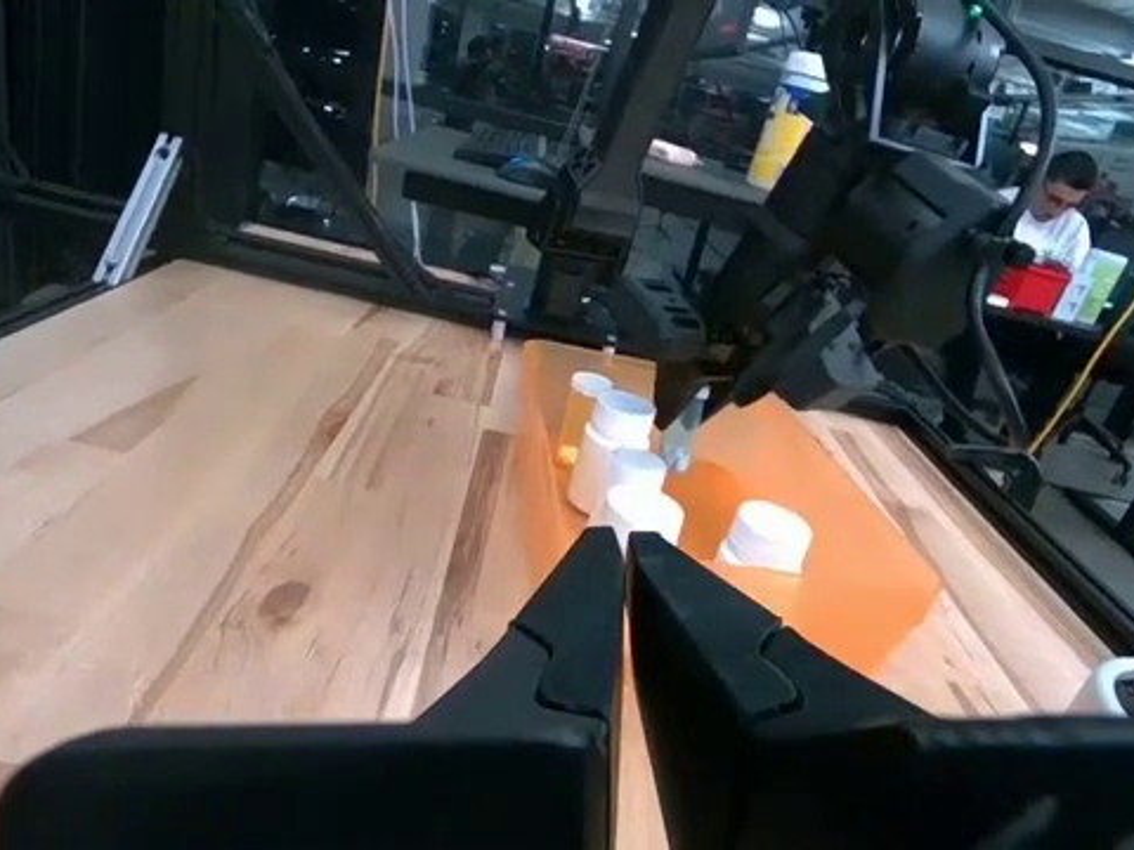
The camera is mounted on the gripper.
Prompt: the depth at the pale pill bottle near x=768, y=541 in centimetres?
Response: 34.4 centimeters

Prompt: Width of the pale pill bottle near x=768, y=541 please. Measure in centimetres.
Response: 3.8 centimeters

